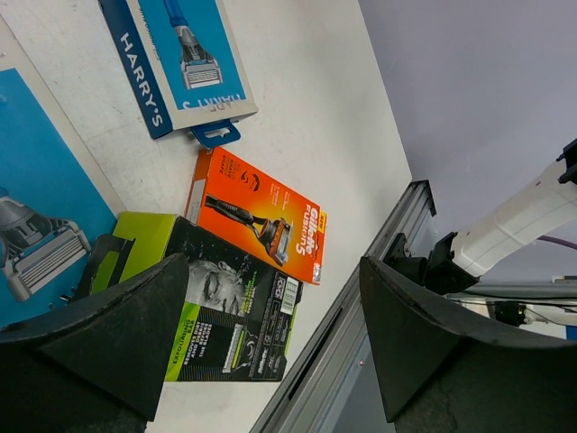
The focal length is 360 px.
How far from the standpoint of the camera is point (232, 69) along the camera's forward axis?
34.7 centimetres

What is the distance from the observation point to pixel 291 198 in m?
0.411

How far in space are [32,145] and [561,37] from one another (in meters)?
0.786

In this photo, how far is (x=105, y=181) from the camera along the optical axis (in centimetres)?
24.0

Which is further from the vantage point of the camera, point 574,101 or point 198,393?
point 574,101

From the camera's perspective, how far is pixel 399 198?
738mm

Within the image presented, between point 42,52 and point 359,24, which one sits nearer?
point 42,52

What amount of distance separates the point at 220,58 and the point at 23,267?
0.244m

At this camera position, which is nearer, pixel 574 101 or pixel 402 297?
pixel 402 297

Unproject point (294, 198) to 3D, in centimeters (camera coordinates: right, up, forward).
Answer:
(0.9, 2.5, 41.6)

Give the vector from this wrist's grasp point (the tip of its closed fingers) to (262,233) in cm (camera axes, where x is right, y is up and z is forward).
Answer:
(-2.0, 0.4, 22.0)

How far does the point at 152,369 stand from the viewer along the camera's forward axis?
11.2cm

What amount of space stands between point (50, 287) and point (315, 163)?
36.7 cm

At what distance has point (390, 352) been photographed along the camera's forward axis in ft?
0.349

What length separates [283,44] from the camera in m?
0.474

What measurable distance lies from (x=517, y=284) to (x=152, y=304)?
37.82 inches

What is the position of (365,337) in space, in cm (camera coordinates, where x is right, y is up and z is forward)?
(12.5, -18.6, 56.0)

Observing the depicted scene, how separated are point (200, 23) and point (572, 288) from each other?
0.899 meters

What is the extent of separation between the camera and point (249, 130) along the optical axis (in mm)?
406

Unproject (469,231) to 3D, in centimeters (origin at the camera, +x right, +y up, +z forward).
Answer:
(27.9, -1.7, 53.8)

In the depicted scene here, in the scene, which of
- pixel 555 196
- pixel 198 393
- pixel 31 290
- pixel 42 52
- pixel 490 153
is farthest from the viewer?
pixel 490 153

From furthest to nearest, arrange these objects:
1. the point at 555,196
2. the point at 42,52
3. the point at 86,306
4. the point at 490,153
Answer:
the point at 490,153 → the point at 555,196 → the point at 42,52 → the point at 86,306

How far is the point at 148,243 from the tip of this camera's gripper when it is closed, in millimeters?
100

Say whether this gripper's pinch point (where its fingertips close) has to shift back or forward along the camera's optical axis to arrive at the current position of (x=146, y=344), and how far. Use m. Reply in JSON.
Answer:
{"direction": "back", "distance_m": 0.043}

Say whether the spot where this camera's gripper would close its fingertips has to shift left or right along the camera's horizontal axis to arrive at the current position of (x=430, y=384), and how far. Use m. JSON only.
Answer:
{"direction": "right", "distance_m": 0.036}

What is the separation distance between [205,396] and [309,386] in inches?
6.59

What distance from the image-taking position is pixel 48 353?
0.207ft
